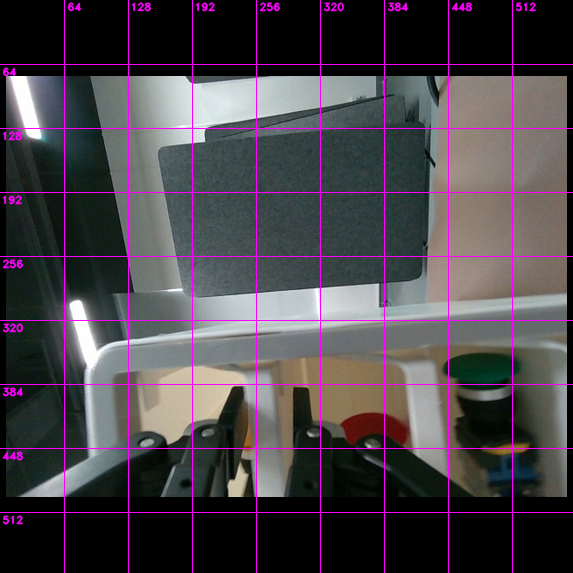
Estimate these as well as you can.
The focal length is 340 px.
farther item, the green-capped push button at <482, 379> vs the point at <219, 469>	The green-capped push button at <482, 379>.
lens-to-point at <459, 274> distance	45 cm.
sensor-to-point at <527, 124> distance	30 cm.
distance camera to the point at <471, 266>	41 cm.
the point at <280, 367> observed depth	15 cm.
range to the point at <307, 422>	13 cm.
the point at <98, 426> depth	14 cm.
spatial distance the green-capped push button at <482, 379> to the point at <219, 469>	15 cm.
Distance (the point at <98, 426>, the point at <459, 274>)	44 cm.
